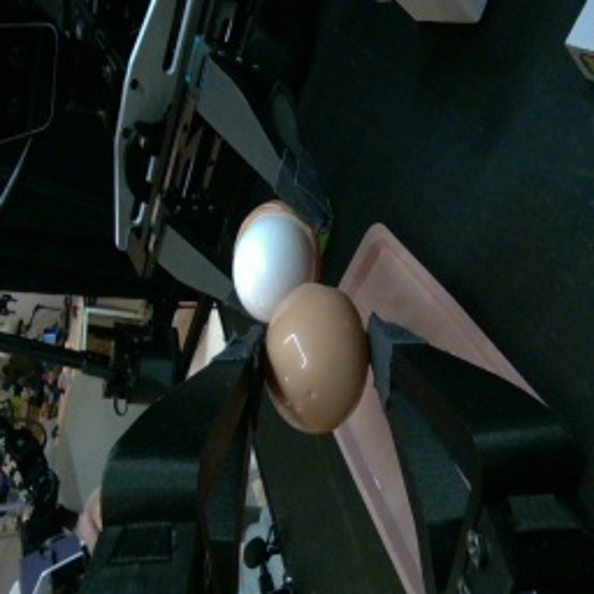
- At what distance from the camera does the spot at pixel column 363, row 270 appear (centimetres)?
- Roughly 33.3 cm from the viewpoint.
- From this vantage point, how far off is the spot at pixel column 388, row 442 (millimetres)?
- Approximately 307 mm.
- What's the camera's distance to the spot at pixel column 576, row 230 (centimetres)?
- Estimated at 20.5 cm.
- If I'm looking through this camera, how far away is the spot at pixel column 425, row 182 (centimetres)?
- I'd estimate 29.4 cm.
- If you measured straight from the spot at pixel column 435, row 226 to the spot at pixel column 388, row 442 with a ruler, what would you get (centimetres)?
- Estimated: 13.9 cm.
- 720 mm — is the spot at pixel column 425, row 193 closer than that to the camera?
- Yes
